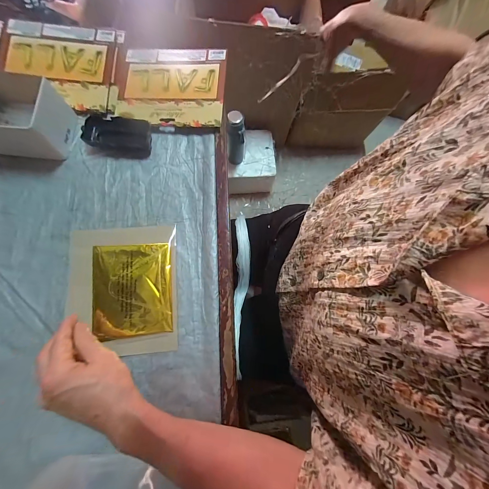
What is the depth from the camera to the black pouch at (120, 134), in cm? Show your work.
Opposite edges: (81, 132), (151, 141)
Physical size across the view ≈ 12.3 cm
Size in pixels = √((151 − 81)² + (141 − 132)²) = 71 px
Focal length ≈ 230 px
Depth = focal length × physical size ÷ size in pixels = 230 × 12.3 ÷ 71 = 39.8 cm
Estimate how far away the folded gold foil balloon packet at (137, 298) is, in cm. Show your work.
Opposite edges: (131, 244), (130, 338)
Physical size across the view ≈ 14.3 cm
Size in pixels = √((131 − 130)² + (338 − 244)²) = 94 px
Depth = focal length × physical size ÷ size in pixels = 230 × 14.3 ÷ 94 = 35.0 cm
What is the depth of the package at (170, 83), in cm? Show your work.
Opposite edges: (117, 88), (224, 88)
Physical size across the view ≈ 19.2 cm
Size in pixels = 224 − 117 = 107 px
Depth = focal length × physical size ÷ size in pixels = 230 × 19.2 ÷ 107 = 41.3 cm
